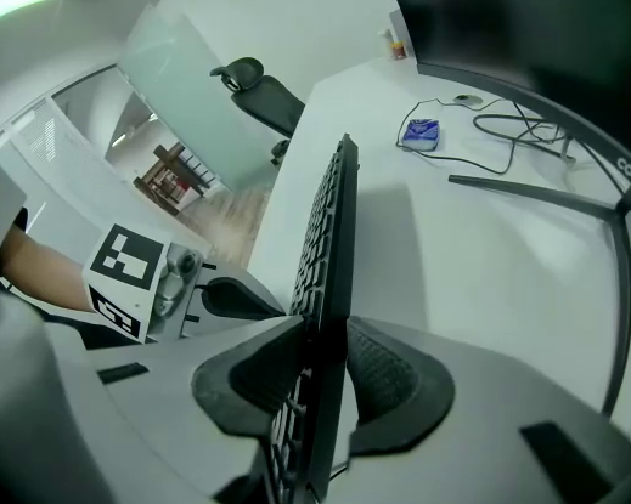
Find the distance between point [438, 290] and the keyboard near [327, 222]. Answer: roughly 5.0 inches
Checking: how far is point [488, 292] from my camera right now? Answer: roughly 5.1 inches
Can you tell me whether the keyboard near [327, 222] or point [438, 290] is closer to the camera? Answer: the keyboard near [327, 222]
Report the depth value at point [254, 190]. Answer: roughly 90.3 inches
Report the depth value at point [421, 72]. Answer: roughly 6.9 inches
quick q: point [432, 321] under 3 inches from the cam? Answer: no
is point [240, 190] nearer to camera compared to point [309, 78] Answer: no
